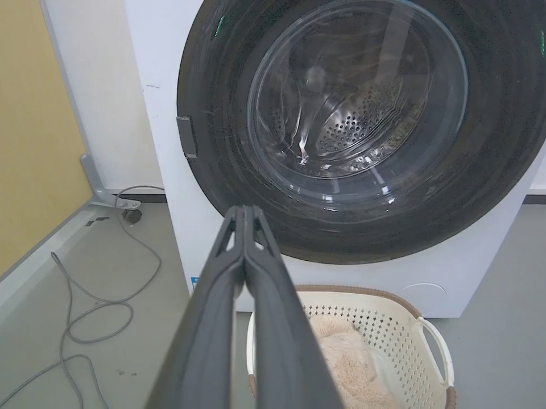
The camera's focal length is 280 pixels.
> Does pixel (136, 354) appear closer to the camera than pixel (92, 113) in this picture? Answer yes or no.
yes
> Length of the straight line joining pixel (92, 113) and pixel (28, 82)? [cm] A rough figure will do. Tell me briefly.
Straight line: 23 cm.
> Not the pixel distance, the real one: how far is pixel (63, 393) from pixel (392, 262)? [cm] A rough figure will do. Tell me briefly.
Best guess: 71 cm.
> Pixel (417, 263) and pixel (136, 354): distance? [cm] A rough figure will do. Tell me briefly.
Roughly 63 cm in a straight line.
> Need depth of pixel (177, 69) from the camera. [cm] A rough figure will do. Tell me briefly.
Its depth is about 37 cm.
